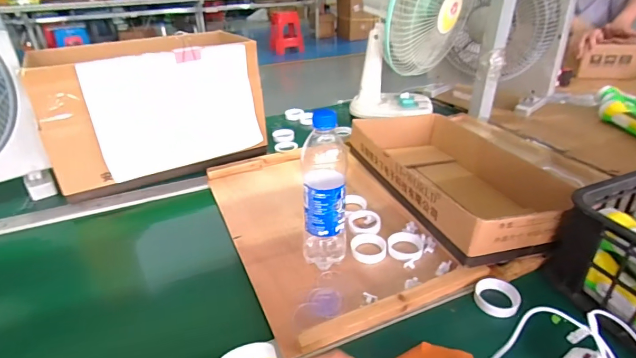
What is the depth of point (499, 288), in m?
0.506
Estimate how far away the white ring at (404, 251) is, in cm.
60.3
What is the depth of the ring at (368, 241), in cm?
60.3
